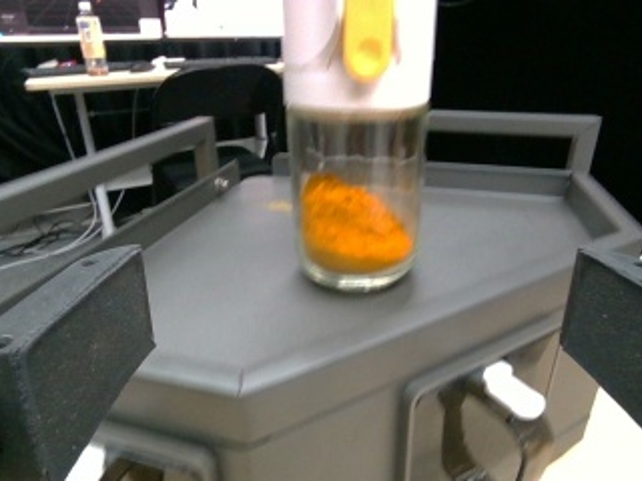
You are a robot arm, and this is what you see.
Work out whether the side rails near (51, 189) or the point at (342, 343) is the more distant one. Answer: side rails near (51, 189)
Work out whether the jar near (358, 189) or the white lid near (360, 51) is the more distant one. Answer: jar
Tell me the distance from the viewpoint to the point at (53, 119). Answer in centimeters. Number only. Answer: 189.4
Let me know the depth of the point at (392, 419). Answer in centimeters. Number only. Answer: 12.9
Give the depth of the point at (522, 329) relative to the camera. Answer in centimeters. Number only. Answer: 15.0
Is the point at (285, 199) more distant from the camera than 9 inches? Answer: yes
